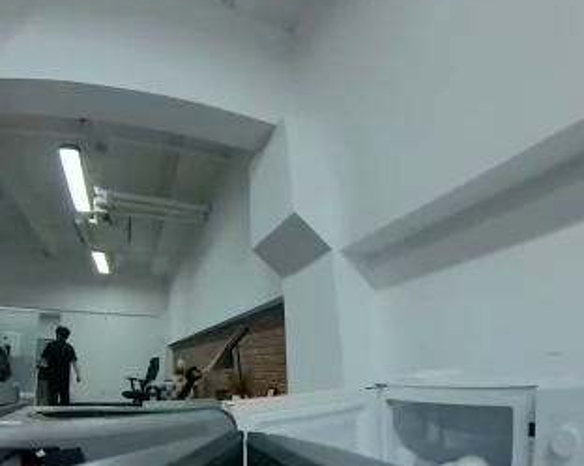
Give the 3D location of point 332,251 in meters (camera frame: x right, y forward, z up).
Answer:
(0.155, 1.095, -0.069)

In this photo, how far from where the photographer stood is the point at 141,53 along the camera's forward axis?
1167mm

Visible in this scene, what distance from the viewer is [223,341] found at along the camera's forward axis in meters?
2.707

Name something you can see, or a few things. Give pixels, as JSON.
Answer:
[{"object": "open microwave", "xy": [480, 453]}]

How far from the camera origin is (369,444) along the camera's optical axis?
0.514 metres

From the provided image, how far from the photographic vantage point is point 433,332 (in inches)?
33.47

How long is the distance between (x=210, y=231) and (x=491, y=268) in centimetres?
290.5

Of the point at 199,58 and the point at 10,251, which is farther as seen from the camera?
the point at 10,251

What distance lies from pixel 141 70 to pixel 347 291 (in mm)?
1295

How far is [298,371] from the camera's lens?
1.122m

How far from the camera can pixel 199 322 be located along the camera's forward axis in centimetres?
310.6

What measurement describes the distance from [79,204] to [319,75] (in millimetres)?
3060

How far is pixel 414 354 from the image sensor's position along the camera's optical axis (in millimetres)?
882

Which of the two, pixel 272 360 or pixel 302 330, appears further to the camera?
pixel 272 360

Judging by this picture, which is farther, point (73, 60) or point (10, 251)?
point (10, 251)

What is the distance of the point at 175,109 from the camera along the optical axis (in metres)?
1.200

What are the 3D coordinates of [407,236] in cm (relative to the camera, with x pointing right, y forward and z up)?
(41.7, 101.6, -0.4)

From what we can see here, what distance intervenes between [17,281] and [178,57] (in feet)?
20.272
